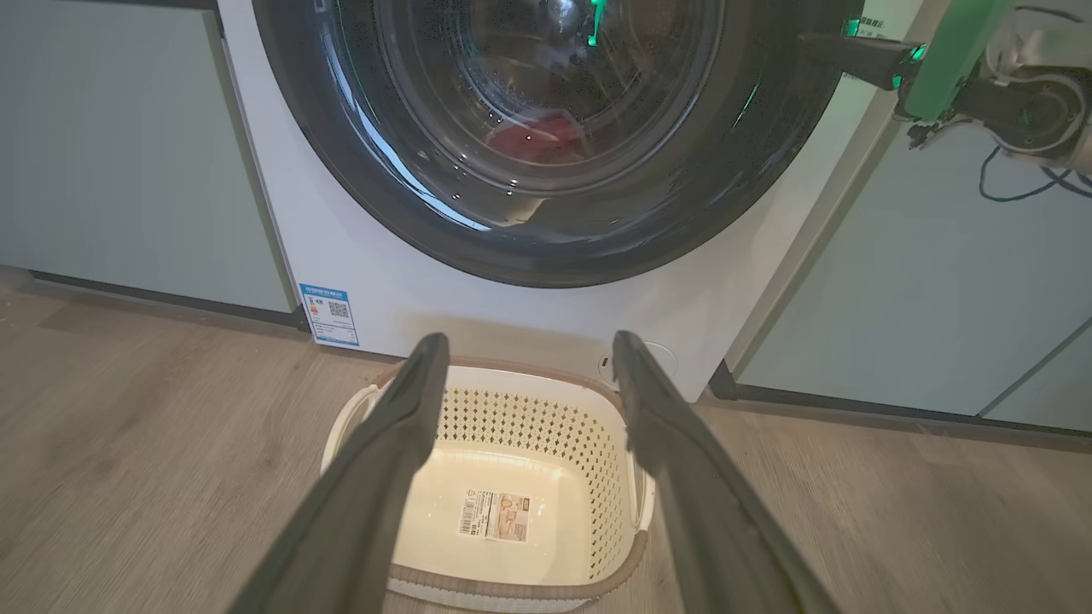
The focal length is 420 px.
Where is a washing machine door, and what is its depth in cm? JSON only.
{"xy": [555, 252], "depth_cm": 46.3}
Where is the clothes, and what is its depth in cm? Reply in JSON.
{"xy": [539, 136], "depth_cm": 43.6}
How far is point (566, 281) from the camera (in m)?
0.475
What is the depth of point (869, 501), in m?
0.597
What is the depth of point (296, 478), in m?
0.534
